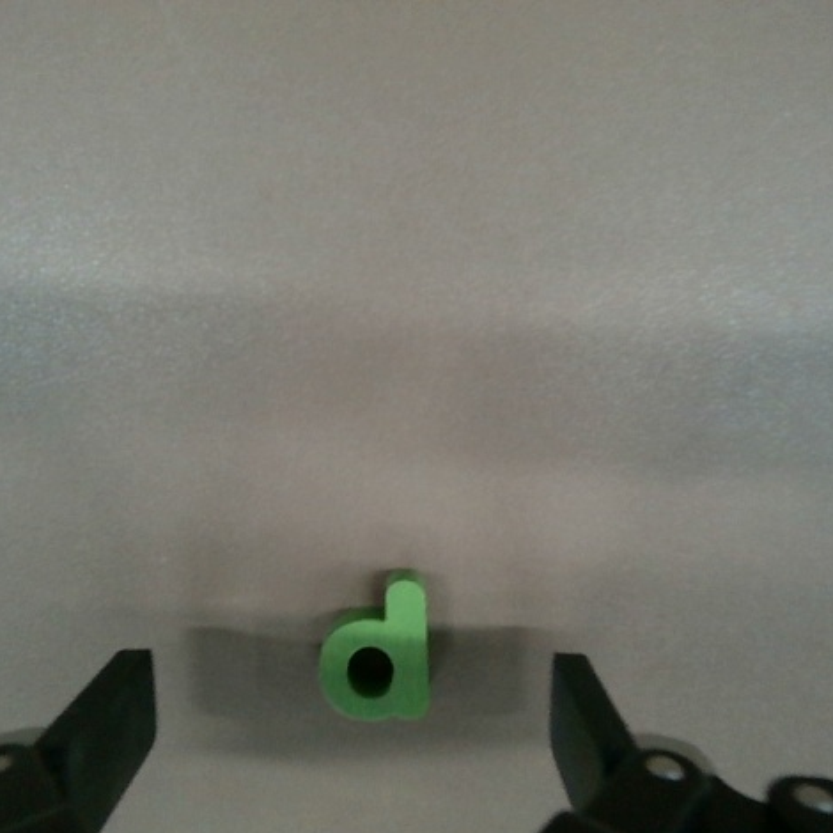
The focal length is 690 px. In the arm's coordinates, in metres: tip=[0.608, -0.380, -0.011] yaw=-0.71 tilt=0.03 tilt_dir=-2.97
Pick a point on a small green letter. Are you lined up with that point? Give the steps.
Small green letter: at (376, 654)
Where the gripper would land: (352, 692)
Error right in the picture ≈ 0.007 m
Error up in the picture ≈ 0.012 m
Picture right, in the arm's axes = (cos(yaw), sin(yaw)) = (cos(-0.71), sin(-0.71)) = (0.758, -0.652)
Picture up, in the arm's axes = (-sin(yaw), cos(yaw)) = (0.652, 0.758)
Move = error right × picture right + error up × picture up = 0.007 × (0.758, -0.652) + 0.012 × (0.652, 0.758) = (0.013, 0.005) m
Target = tip + move = (0.608, -0.380) + (0.013, 0.005) = (0.621, -0.375) m
Length of the move = √(0.013² + 0.005²) = 0.014 m
Lined up (within 0.02 m)? 0.014 < 0.02, so yes
